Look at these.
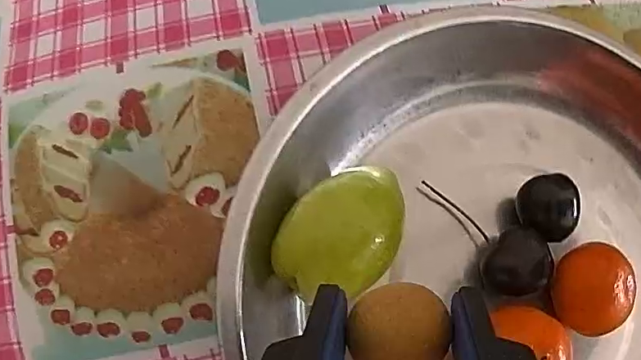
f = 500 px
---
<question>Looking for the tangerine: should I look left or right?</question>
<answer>right</answer>
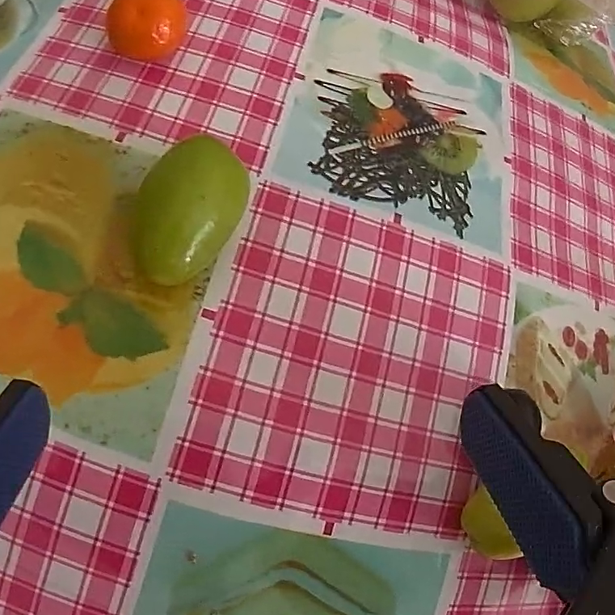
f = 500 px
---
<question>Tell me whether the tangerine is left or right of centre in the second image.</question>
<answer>left</answer>
